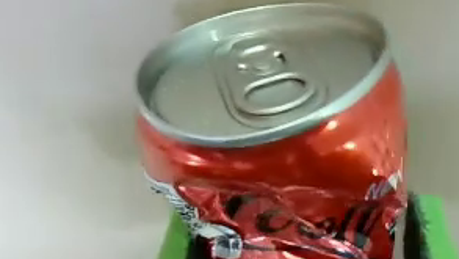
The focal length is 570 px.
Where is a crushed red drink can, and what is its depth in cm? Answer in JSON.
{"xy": [271, 120], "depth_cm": 10.3}
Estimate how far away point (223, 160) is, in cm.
10.4
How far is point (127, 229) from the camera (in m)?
0.161
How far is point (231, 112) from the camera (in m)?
0.106
